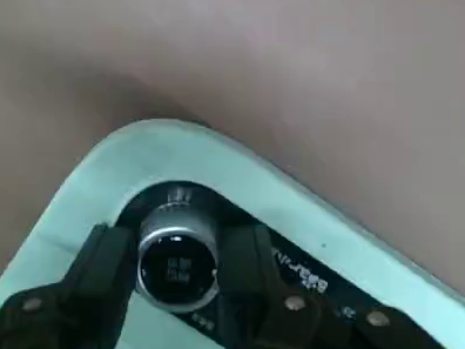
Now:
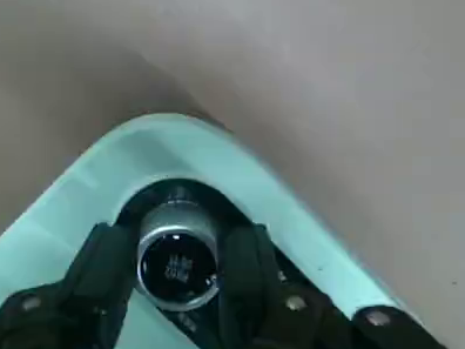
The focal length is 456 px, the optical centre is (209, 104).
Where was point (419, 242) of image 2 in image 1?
[427, 201]
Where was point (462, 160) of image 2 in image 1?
[453, 112]
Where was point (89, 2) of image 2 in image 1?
[56, 27]
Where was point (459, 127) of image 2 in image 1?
[444, 79]
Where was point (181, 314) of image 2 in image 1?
[195, 314]
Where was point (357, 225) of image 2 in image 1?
[361, 195]
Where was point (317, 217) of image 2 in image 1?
[313, 195]
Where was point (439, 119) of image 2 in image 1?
[422, 75]
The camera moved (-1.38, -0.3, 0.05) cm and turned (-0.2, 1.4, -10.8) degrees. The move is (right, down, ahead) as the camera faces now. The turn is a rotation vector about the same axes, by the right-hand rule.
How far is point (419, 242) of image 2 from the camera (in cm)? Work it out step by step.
Same point in image 1: (427, 201)
Lens distortion: small
Without the rotation = (427, 201) rotated by (0.2, -1.4, 10.8) degrees = (392, 236)
Disparity in x = 392 − 419 = -27 px
Pixels from centre = 392 − 209 = 183 px
Depth = (focal length × move right − pixels from centre × move ahead) ÷ disparity = (456 × (-1.38) − 183 × 0.05) ÷ (-27) = (-629.28 − 9.15) ÷ (-27) = -638.43 ÷ (-27) = 23.6 cm
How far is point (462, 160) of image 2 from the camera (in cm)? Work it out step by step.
Same point in image 1: (453, 112)
Lens distortion: small
Without the rotation = (453, 112) rotated by (0.2, -1.4, 10.8) degrees = (433, 154)
Disparity in x = 433 − 462 = -29 px
Pixels from centre = 433 − 209 = 224 px
Depth = (focal length × move right − pixels from centre × move ahead) ÷ disparity = (456 × (-1.38) − 224 × 0.05) ÷ (-29) = (-629.28 − 11.2) ÷ (-29) = -640.48 ÷ (-29) = 22.1 cm
